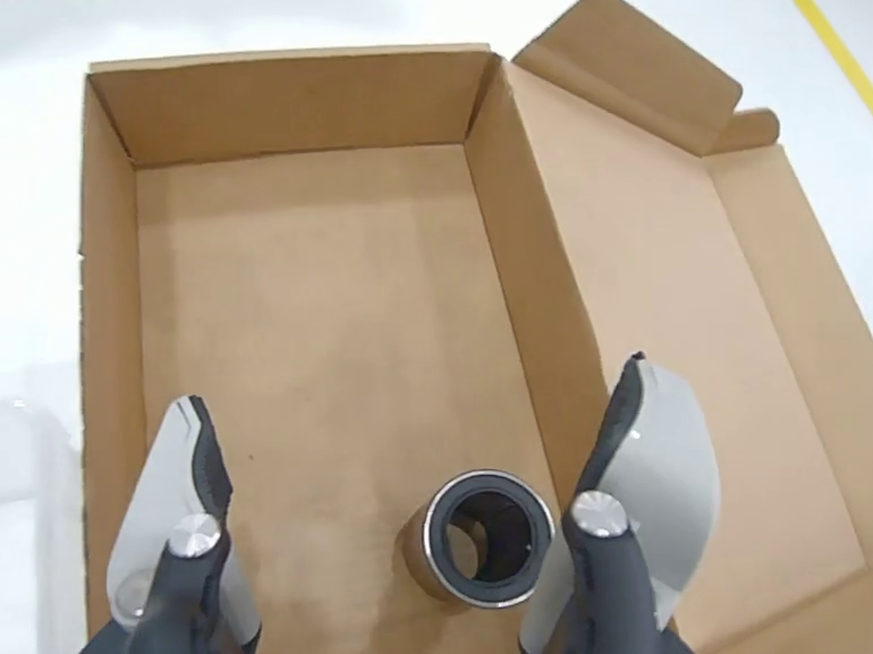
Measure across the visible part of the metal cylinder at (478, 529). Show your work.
Real span: about 5.1 cm
Endpoints: (452, 601), (499, 472)
Span in pixels = sqrt((499 - 452)^2 + (601 - 472)^2) = 137 px
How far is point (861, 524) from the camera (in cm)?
32.1
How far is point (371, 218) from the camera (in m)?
0.320
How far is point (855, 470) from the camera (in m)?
0.330
